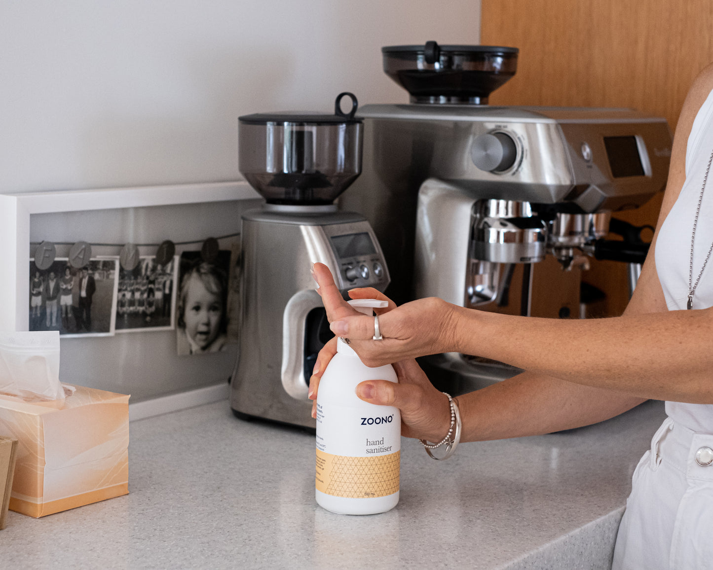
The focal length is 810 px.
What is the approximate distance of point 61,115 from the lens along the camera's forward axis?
43.2 inches

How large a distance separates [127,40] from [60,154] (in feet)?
0.64

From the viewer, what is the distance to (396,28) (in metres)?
1.56

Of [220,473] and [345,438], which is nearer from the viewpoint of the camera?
[345,438]

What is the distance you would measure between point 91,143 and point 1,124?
130mm

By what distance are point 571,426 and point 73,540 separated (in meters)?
0.57

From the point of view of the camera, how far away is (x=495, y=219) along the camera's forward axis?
45.6 inches

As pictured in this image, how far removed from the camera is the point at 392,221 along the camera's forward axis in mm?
1298

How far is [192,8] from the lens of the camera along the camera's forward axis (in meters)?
1.23

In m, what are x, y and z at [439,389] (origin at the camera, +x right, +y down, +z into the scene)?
(0.13, 0.16, 1.27)

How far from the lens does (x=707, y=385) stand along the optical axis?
0.70 m

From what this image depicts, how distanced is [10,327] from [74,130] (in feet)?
0.92

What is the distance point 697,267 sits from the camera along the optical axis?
0.83m

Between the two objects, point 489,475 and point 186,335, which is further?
point 186,335

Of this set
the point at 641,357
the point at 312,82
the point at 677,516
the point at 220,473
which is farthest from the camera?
the point at 312,82

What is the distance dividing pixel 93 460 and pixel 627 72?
1.18 meters

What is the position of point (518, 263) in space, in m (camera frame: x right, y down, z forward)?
(0.24, -0.03, 1.23)

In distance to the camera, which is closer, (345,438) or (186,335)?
(345,438)

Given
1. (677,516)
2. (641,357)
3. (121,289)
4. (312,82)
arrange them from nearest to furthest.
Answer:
1. (641,357)
2. (677,516)
3. (121,289)
4. (312,82)

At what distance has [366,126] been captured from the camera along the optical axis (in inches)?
51.2

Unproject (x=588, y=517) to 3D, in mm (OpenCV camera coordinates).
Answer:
(251, 252, 879)

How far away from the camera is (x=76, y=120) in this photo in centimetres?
112

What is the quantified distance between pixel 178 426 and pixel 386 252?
426mm
